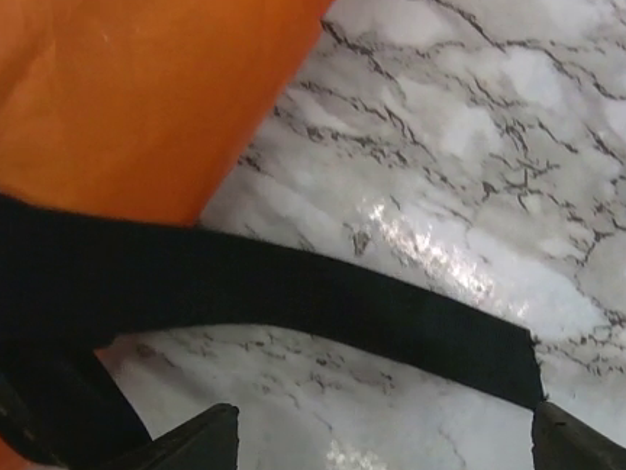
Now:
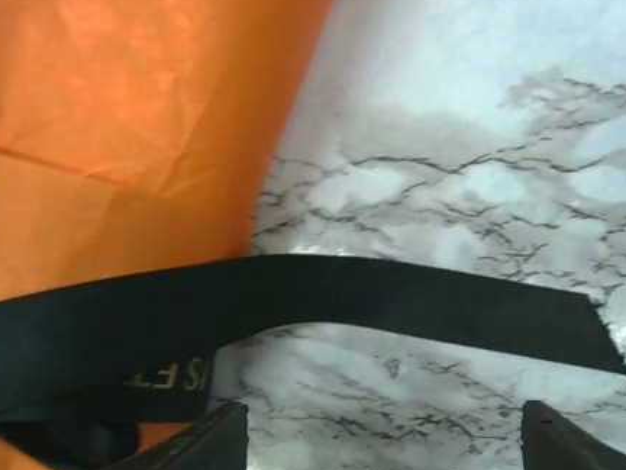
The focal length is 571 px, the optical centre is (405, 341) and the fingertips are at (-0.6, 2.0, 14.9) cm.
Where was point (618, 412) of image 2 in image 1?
[564, 360]
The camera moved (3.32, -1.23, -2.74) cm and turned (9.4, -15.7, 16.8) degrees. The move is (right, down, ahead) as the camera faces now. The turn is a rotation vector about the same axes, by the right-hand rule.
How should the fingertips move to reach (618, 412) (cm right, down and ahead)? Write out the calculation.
Same point in image 1: (564, 360)
Lens distortion: small
Corrected for the turn = (564, 360) rotated by (-9.4, 15.7, -16.8) degrees = (766, 384)
Shift in x = 766 - 618 = 148 px
Pixels from centre = 766 - 405 = 361 px
Depth = (focal length * move right - pixels from centre * move ahead) / shift = (571 * 3.32 - 361 * (-2.74)) / 148 = (1895.72 - (-989.14)) / 148 = 2884.86 / 148 = 19.5 cm
Right of the camera = (x - centre x) * depth / focal length = (618 - 405) * 19.5 / 571 = 7.3 cm
Down from the camera = (y - centre y) * depth / focal length = (412 - 341) * 19.5 / 571 = 2.4 cm
Offset = (right, down, depth) - fingertips = (7.3, 2.4, 19.5) - (-0.6, 2.0, 14.9) = (7.9, 0.4, 4.6) cm
Between the fingers? no
